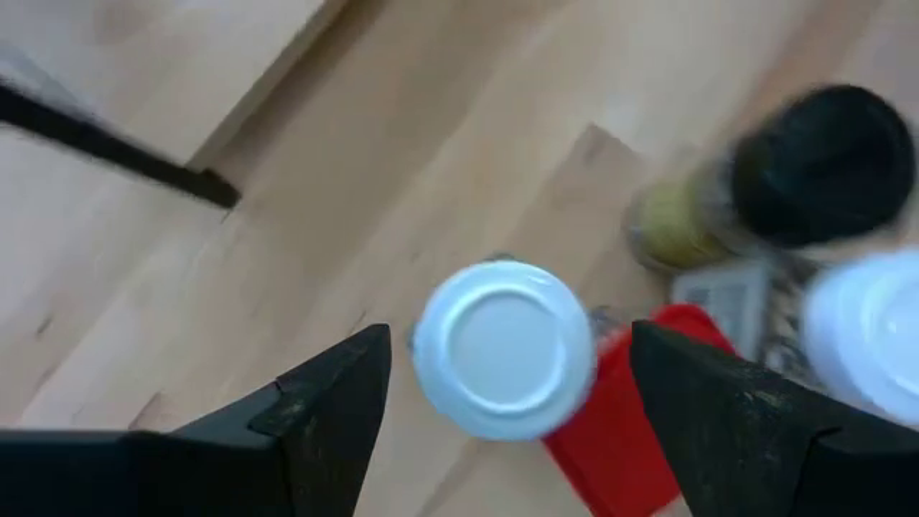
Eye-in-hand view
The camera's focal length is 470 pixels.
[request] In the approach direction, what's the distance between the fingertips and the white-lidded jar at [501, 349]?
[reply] 0.7 centimetres
